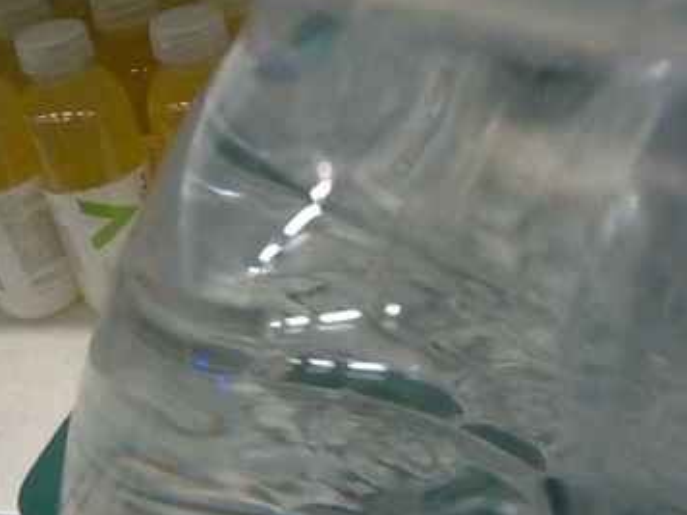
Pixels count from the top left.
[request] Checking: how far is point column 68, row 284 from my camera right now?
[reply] ~498 millimetres.
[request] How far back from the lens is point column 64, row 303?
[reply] ~504 millimetres.
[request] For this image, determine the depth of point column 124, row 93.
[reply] ~428 millimetres.
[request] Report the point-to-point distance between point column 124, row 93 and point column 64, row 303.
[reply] ~158 millimetres.
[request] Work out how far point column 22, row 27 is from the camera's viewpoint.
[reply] ~459 millimetres.
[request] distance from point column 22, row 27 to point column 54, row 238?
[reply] ~132 millimetres.
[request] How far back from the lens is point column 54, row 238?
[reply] ~479 millimetres.
